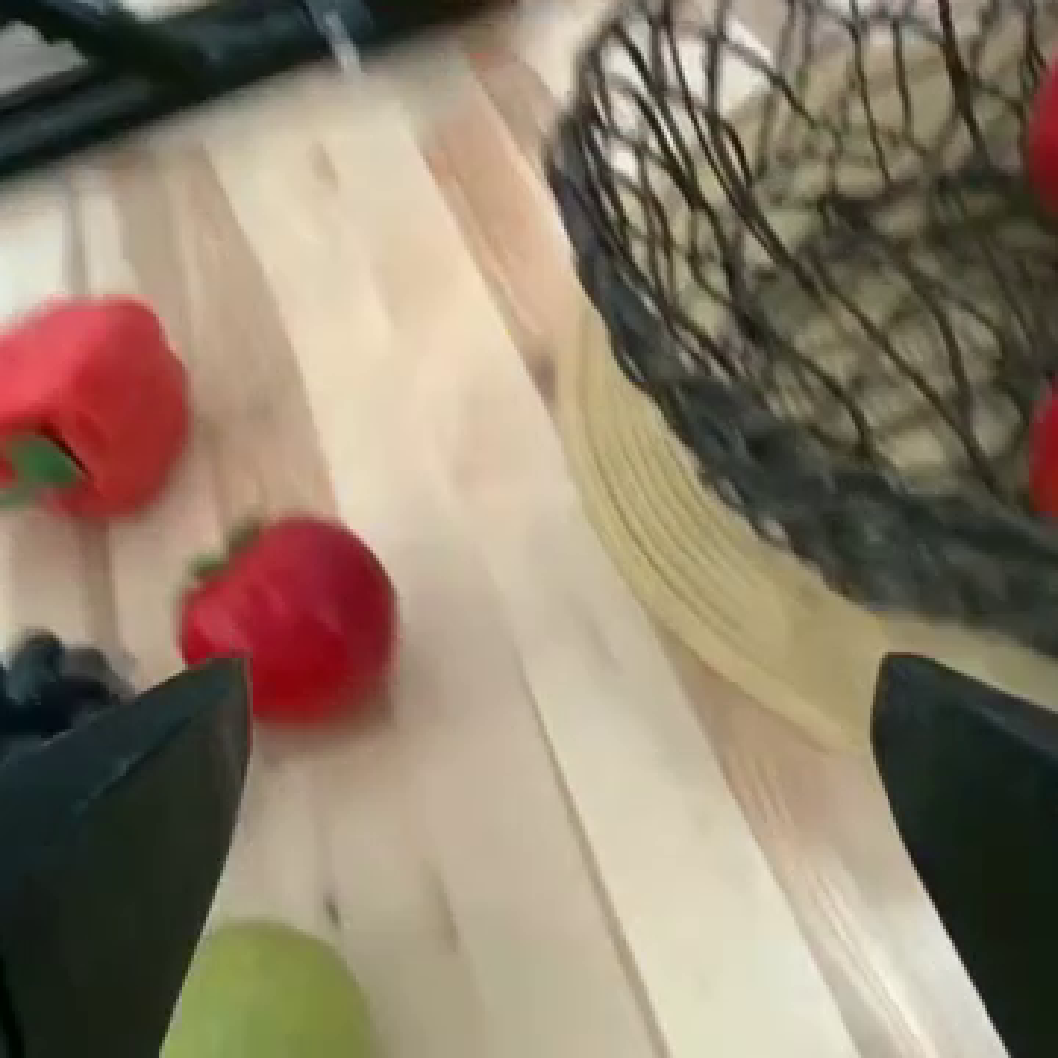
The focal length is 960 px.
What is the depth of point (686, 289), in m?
0.38
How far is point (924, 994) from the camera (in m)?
0.24
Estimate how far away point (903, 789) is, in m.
0.10
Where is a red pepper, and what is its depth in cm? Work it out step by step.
Location: (69, 398)
Edges: (70, 301), (70, 512)
Apparent size = 512 − 301 = 211 px
True size ≈ 8.0 cm
Depth = focal length × true size / apparent size = 960 × 8.0 / 211 = 36.4 cm
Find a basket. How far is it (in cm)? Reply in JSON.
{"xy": [853, 304], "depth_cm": 36.0}
